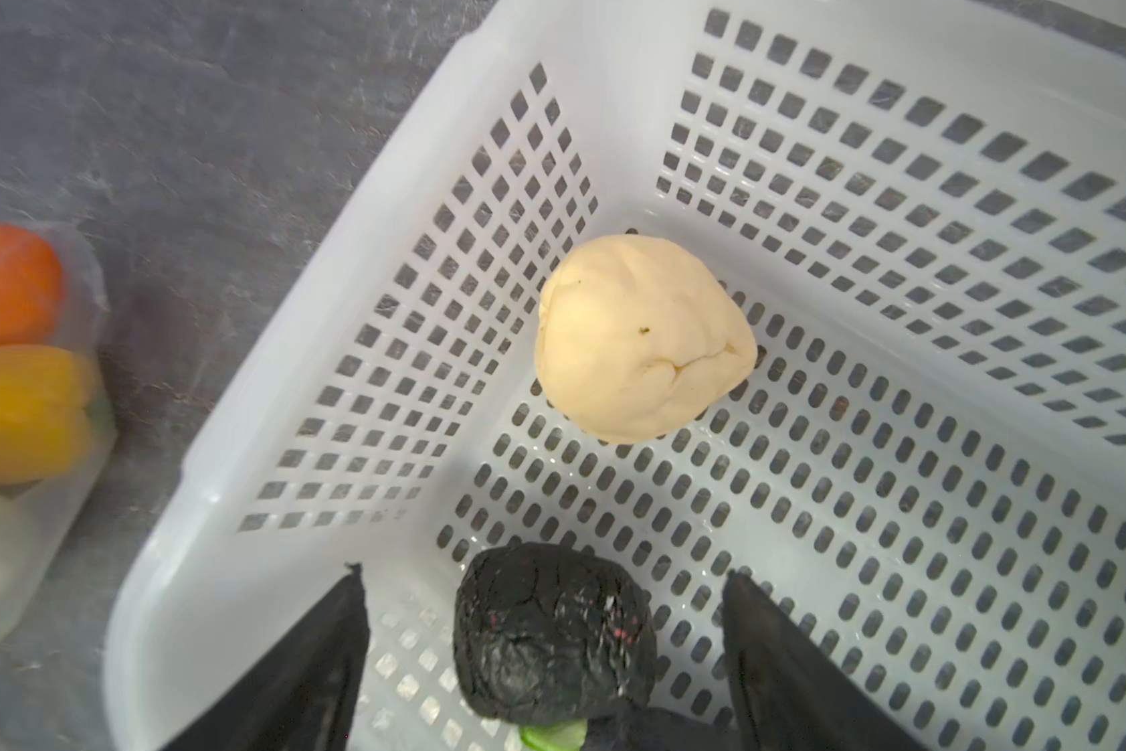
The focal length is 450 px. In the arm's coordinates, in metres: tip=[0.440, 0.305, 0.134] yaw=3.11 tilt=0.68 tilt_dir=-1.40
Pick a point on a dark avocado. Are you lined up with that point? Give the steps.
Dark avocado: pixel (549, 641)
Spot straight below the gripper: (578, 513)
Error right in the image ≈ -0.005 m
Error up in the image ≈ -0.028 m
Image right, in the arm's axes = (cos(yaw), sin(yaw)) = (cos(3.11), sin(3.11)) = (-1.000, 0.032)
Image up, in the arm's axes = (-sin(yaw), cos(yaw)) = (-0.032, -1.000)
Move = error right × image right + error up × image up = -0.005 × (-1.000, 0.032) + (-0.028) × (-0.032, -1.000) = (0.006, 0.028) m
Goal = tip + move = (0.440, 0.305) + (0.006, 0.028) = (0.446, 0.333) m
Distance to move = √(0.006² + 0.028²) = 0.029 m
Lined up (within 0.02 m)? 0.029 ≥ 0.02, so no
